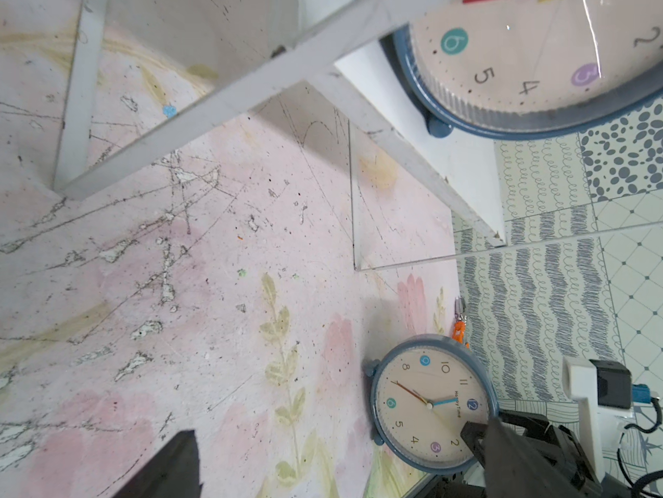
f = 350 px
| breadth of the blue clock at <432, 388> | 106 millimeters |
